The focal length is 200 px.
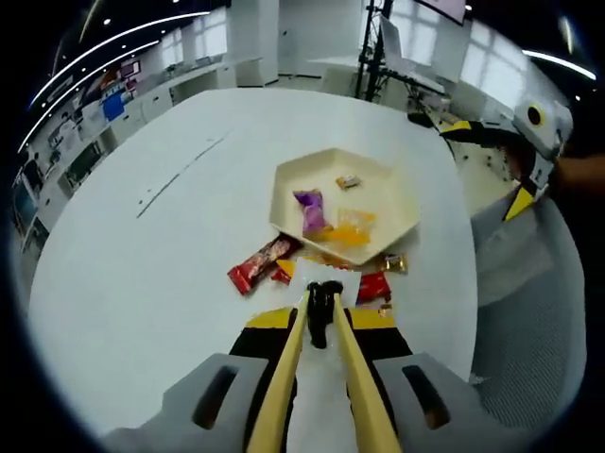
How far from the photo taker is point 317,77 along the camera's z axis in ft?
12.71

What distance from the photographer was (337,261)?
0.727 feet

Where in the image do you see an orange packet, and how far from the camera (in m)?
(353, 229), 0.228 m

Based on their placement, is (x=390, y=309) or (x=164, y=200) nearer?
(x=390, y=309)

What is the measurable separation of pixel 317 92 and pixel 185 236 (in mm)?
715

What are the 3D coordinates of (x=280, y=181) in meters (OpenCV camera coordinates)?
(-0.057, -0.064, 0.295)

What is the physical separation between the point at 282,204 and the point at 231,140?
270 mm

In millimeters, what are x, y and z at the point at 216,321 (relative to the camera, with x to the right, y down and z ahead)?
(-115, 110, 184)

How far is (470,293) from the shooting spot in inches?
8.33

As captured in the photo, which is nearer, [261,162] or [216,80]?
[261,162]

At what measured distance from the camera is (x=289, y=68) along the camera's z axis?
3688 mm

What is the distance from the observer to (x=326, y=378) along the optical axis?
0.16m

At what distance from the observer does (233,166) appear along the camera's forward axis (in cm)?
35.0

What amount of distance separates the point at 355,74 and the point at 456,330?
216.9cm

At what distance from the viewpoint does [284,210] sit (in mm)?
274

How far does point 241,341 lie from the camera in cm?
7.0

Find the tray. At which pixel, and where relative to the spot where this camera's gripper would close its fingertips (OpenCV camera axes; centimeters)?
(289, 192), offset (-4.0, -9.7, 17.7)

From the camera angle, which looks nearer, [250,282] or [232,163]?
[250,282]

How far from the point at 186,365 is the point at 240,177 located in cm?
30.5
